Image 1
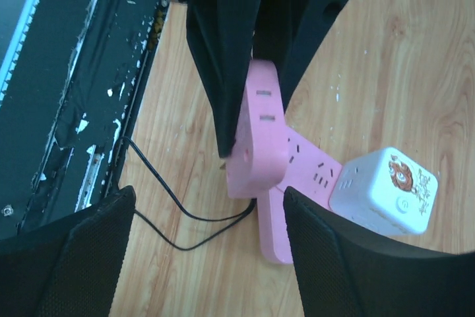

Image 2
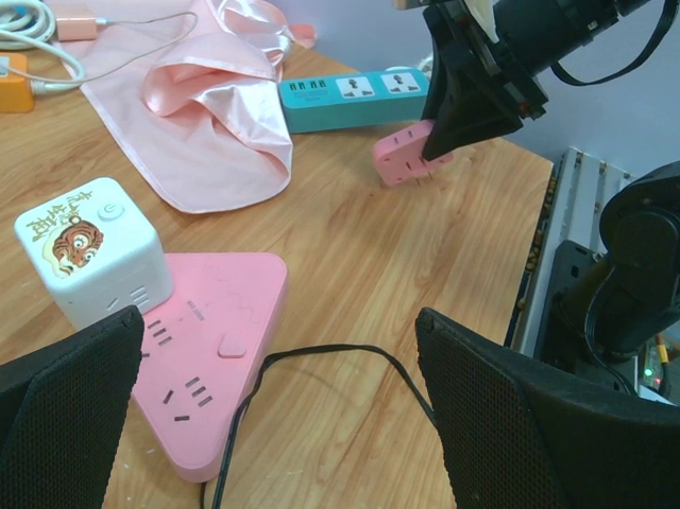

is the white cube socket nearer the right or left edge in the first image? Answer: right
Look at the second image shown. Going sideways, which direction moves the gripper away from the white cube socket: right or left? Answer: right
